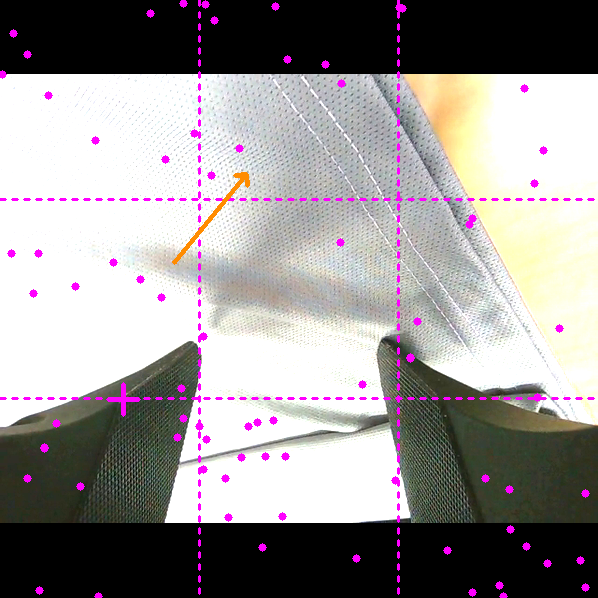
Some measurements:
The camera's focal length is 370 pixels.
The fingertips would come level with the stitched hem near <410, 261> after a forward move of 0.6 centimetres.
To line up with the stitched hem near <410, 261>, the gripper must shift right.
